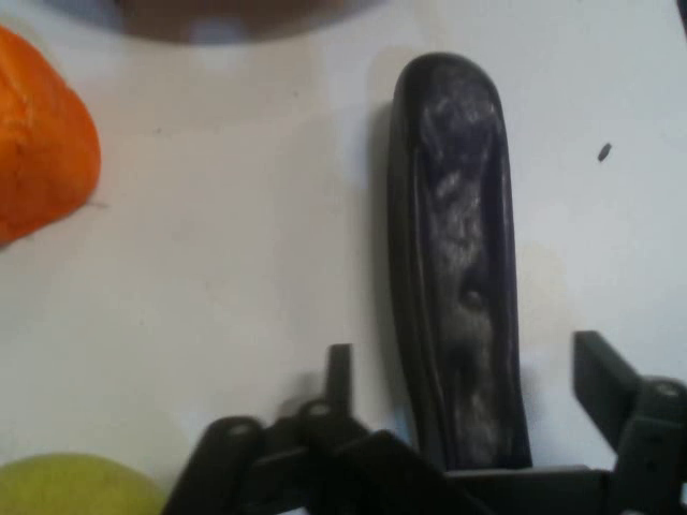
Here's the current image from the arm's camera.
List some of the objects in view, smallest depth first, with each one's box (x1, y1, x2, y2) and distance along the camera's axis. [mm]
- yellow-green fruit: [0, 454, 164, 515]; 167 mm
- orange fruit: [0, 27, 101, 245]; 195 mm
- dark purple eggplant: [388, 54, 531, 470]; 197 mm

